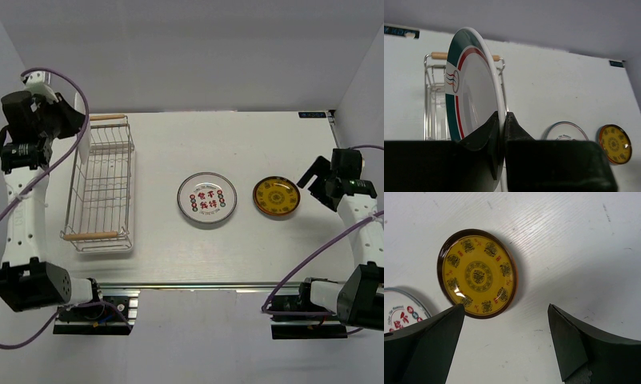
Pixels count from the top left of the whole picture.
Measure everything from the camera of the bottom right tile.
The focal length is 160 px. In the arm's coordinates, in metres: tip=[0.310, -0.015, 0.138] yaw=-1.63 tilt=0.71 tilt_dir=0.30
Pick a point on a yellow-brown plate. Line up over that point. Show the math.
Yellow-brown plate: pixel (477, 273)
Where the gripper would land: (530, 283)
Error right in the picture: about -0.089 m
Error up in the picture: about 0.016 m
Picture right, in the arm's axes = (cos(yaw), sin(yaw)) = (cos(-1.63), sin(-1.63)) = (-0.059, -0.998)
Picture up, in the arm's axes = (-sin(yaw), cos(yaw)) = (0.998, -0.059)
Move = error right * picture right + error up * picture up = -0.089 * (-0.059, -0.998) + 0.016 * (0.998, -0.059) = (0.021, 0.088) m
New position = tip + move = (0.310, -0.015) + (0.021, 0.088) = (0.331, 0.073) m
Distance to move = sqrt(0.021^2 + 0.088^2) = 0.090 m
Lined up before the move (within 0.02 m)? 0.090 >= 0.02, so no
